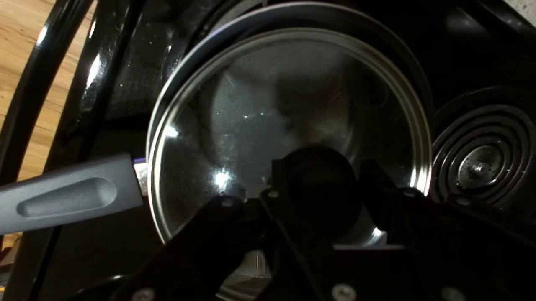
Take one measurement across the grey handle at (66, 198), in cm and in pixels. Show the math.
Physical size ≈ 3.5 cm
Edges: (60, 169), (72, 222)
Apparent size = √((72 - 60)² + (222 - 169)²) = 54 px
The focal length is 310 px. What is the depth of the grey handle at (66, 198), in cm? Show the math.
Depth = focal length × physical size / apparent size = 310 × 3.5 / 54 = 20.1 cm
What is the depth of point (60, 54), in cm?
30.2
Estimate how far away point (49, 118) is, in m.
1.071
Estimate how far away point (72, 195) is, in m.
0.191
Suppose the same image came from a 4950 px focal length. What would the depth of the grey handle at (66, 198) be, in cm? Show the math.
Depth = focal length × physical size / apparent size = 4950 × 3.5 / 54 = 320.8 cm
